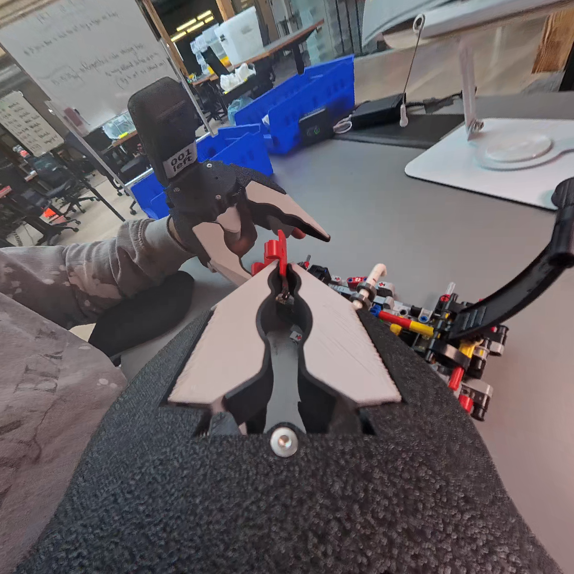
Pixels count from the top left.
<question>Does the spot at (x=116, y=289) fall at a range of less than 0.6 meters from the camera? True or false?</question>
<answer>True.</answer>
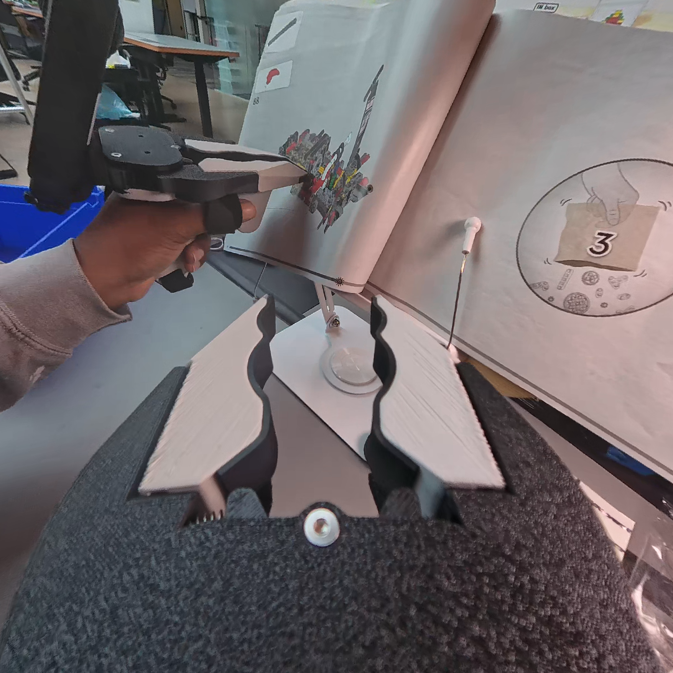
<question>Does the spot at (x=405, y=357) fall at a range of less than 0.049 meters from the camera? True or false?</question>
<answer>False.</answer>
